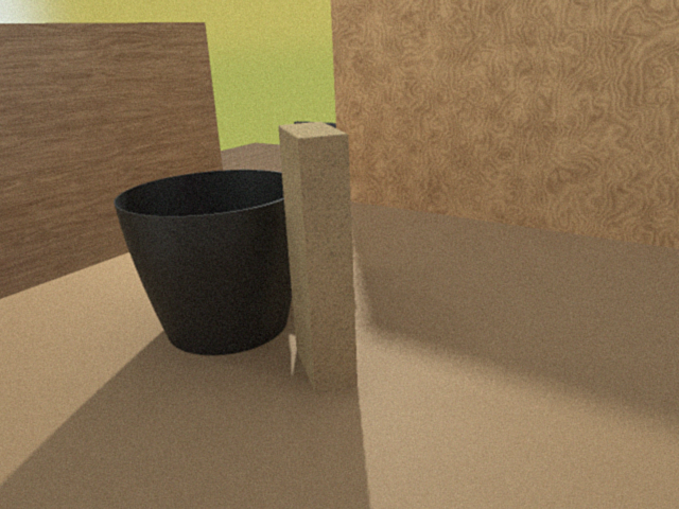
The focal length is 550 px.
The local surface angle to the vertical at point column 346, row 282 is 0 degrees.
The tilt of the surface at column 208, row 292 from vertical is 11 degrees.
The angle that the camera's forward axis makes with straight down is 69 degrees.
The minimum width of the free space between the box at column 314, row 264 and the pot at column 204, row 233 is 6mm.
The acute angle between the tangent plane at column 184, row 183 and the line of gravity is 4 degrees.
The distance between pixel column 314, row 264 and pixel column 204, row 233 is 107mm.
